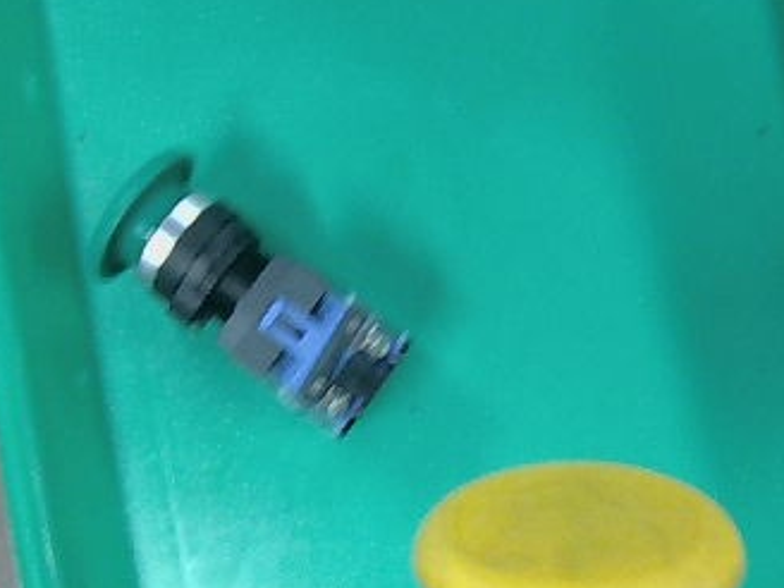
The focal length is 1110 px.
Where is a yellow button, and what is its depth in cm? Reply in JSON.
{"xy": [558, 555], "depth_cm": 13.9}
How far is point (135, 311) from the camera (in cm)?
30.4
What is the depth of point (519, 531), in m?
0.146
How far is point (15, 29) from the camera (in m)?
0.296
